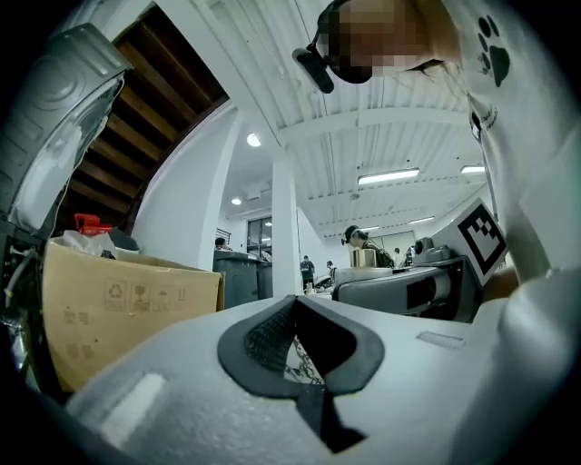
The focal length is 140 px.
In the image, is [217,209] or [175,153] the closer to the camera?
[217,209]

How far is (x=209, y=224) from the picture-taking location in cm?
67.9

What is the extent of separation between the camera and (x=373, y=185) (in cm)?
275.8

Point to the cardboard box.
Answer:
(126, 313)

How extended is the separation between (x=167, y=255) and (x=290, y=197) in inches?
51.01

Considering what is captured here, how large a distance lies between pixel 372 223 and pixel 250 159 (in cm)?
457.2

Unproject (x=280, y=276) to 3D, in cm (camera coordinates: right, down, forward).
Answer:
(-11.8, 45.9, 131.5)

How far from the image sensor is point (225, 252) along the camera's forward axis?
898 millimetres

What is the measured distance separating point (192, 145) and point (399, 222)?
538.3 cm

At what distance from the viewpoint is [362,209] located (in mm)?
3736

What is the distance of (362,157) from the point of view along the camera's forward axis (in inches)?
79.68

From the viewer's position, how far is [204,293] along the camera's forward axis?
0.387 m

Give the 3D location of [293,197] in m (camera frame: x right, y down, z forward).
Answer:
(0.010, -0.412, 1.690)

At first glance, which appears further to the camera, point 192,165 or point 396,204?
point 396,204

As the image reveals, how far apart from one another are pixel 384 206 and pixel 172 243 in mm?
4557

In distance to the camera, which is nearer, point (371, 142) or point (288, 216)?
point (288, 216)

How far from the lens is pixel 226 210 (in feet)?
21.031

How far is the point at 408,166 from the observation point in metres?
2.093
